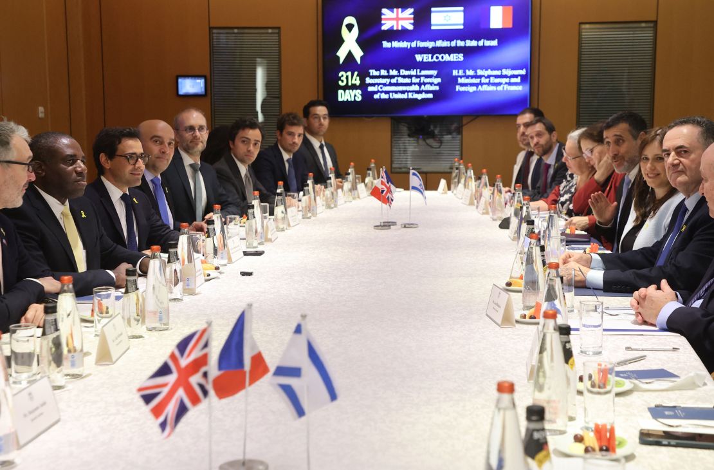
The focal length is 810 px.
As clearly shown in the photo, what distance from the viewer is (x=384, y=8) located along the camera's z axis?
848cm

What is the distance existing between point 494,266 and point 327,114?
4.81 m

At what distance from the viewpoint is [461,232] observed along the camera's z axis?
4.63m

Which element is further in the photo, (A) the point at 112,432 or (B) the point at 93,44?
(B) the point at 93,44

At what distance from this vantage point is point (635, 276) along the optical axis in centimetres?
298

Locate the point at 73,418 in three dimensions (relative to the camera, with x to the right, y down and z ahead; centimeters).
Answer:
(-60, 38, 170)

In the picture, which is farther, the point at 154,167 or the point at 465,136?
the point at 465,136

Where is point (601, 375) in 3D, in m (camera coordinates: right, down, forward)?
(0.48, 0.28, 1.61)

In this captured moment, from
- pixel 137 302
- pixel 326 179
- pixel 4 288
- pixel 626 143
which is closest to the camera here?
pixel 137 302

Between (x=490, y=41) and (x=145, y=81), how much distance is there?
3724mm

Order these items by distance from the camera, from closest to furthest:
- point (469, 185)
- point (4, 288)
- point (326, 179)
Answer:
point (4, 288) → point (469, 185) → point (326, 179)

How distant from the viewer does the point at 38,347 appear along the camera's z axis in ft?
7.12

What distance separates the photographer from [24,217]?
128 inches

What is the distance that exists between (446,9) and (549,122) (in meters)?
2.09

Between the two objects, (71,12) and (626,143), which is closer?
(626,143)

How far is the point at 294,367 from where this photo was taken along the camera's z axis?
1392 millimetres

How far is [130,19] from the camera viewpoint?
8.75 metres

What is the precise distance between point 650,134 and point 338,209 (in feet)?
9.14

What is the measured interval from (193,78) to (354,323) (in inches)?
265

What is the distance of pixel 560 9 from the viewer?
8453mm

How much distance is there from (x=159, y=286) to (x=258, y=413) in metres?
0.81

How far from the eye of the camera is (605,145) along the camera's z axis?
17.2 ft

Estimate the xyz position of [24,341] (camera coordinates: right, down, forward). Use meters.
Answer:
(-0.78, 0.25, 1.91)
